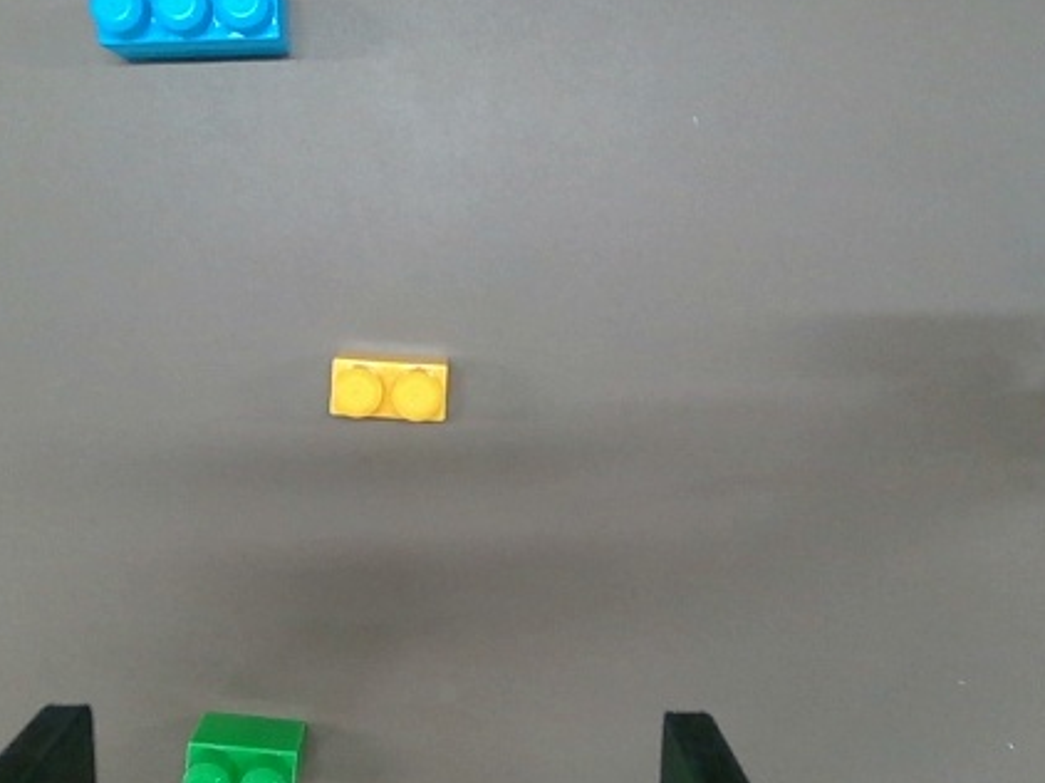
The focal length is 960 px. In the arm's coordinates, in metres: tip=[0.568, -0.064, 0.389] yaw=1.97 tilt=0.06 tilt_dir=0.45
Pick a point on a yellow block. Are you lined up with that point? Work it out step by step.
Yellow block: at (372, 387)
Where the gripper would land: (422, 383)
Gap right in the image ≈ -0.026 m
Gap up in the image ≈ -0.001 m
Image right, in the arm's axes = (cos(yaw), sin(yaw)) = (cos(1.97), sin(1.97)) = (-0.389, 0.921)
Image up, in the arm's axes = (-sin(yaw), cos(yaw)) = (-0.921, -0.389)
Move = gap right × image right + gap up × image up = -0.026 × (-0.389, 0.921) + (-0.001) × (-0.921, -0.389) = (0.011, -0.024) m
New position = tip + move = (0.568, -0.064) + (0.011, -0.024) = (0.579, -0.088) m
Length of the move = √(0.011² + (-0.024)²) = 0.026 m
Lined up (within 0.02 m)? 0.026 ≥ 0.02, so no
